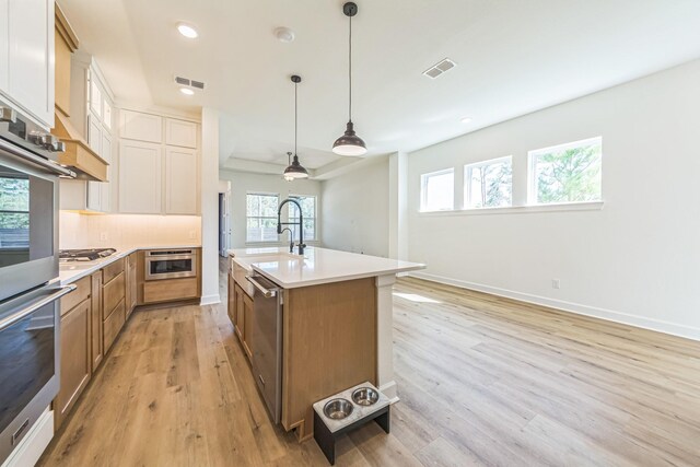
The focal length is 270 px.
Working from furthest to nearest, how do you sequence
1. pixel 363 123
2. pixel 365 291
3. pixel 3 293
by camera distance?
pixel 363 123, pixel 365 291, pixel 3 293

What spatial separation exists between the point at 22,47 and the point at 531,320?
4.64m

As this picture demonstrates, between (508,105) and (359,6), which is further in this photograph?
(508,105)

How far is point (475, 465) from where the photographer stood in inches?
53.2

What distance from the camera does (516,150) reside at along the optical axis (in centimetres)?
427

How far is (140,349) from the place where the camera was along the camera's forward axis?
2.56 m

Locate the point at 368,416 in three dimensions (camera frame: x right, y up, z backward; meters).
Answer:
(0.10, -0.98, -1.45)

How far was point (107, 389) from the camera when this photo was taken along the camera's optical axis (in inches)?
75.8

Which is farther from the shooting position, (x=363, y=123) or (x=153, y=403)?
(x=363, y=123)

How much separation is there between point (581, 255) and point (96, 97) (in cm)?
622

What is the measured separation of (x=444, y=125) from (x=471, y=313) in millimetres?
3066

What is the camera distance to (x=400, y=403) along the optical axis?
1.83m

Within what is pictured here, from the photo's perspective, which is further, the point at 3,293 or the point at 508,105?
the point at 508,105

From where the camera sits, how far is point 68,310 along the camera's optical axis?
1.57m

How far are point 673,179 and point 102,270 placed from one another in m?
5.63

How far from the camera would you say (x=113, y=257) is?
97.0 inches

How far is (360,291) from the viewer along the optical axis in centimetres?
169

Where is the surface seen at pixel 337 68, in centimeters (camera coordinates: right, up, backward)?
(-14, 182, -298)

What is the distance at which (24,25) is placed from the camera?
1.14 metres

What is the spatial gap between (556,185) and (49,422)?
5.43 m

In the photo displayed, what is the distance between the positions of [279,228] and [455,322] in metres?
2.40

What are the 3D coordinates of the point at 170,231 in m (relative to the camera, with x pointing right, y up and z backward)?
(-2.84, 0.03, -4.27)

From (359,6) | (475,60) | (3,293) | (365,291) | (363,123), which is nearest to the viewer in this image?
(3,293)
